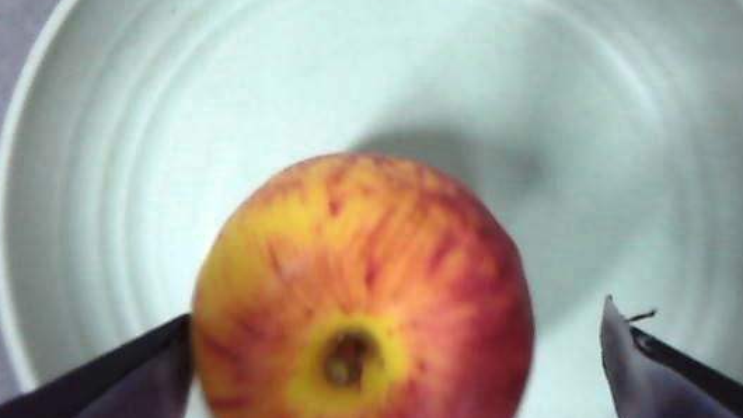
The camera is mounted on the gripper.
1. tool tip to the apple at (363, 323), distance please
3.1 centimeters
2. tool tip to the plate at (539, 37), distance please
8.6 centimeters
